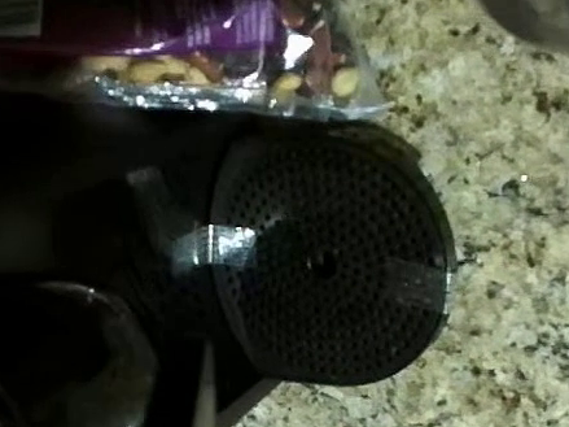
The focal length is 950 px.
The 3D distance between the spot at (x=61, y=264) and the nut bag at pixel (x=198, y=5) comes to 0.117 m.
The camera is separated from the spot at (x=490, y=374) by 0.460 m.
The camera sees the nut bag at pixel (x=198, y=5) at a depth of 0.387 m.
